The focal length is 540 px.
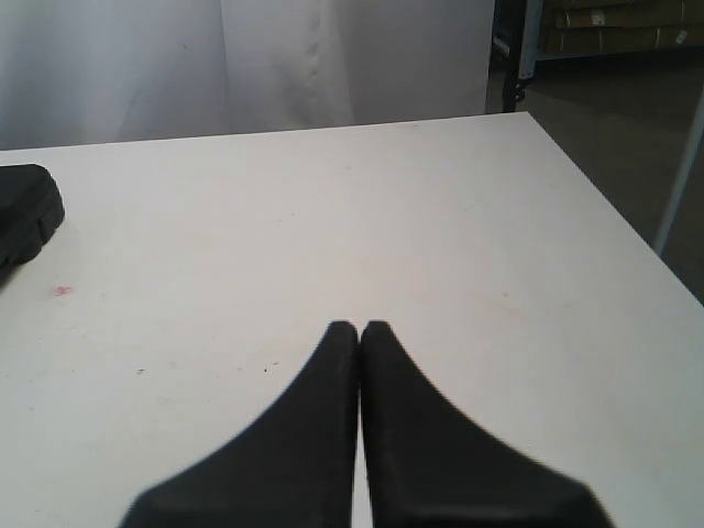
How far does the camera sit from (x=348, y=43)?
2.587 feet

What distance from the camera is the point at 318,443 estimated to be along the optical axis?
0.07 meters

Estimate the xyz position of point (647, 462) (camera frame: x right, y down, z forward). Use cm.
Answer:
(15.6, 11.7, 28.8)

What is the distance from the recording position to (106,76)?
2.534 ft

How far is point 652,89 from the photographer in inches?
113.53

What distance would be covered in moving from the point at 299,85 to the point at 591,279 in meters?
0.52

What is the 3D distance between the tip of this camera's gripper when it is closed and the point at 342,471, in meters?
0.06

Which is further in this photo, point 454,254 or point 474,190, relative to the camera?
point 474,190

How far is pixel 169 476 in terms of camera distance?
29.1cm

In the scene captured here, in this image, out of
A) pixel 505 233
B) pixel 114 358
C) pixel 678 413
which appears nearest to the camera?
pixel 678 413

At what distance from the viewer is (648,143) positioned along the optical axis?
235.9 cm

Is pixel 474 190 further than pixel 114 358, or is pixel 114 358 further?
pixel 474 190

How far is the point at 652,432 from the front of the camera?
0.30 meters

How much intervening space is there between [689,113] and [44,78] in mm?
2766

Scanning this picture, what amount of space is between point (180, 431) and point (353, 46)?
0.63 m

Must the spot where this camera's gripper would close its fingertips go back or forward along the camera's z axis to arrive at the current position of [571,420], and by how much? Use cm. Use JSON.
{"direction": "forward", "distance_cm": 19.2}

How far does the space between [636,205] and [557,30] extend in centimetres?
138.9

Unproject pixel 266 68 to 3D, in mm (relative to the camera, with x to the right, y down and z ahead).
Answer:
(-119, -245, 771)

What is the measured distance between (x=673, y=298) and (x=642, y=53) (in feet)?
11.02

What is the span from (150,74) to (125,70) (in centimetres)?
3.3

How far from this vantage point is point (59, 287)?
438 mm

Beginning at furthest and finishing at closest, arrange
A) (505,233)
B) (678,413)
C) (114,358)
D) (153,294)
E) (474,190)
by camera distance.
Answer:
(474,190) → (505,233) → (153,294) → (114,358) → (678,413)

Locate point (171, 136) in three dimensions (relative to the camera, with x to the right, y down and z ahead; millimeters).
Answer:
(-268, -156, 812)

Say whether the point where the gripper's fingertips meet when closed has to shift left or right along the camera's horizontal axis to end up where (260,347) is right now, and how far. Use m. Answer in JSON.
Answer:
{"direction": "left", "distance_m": 0.064}

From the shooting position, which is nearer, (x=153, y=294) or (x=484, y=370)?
(x=484, y=370)

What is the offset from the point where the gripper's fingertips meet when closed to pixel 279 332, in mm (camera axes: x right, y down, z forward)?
(-52, 31, 262)

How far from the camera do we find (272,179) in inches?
22.75
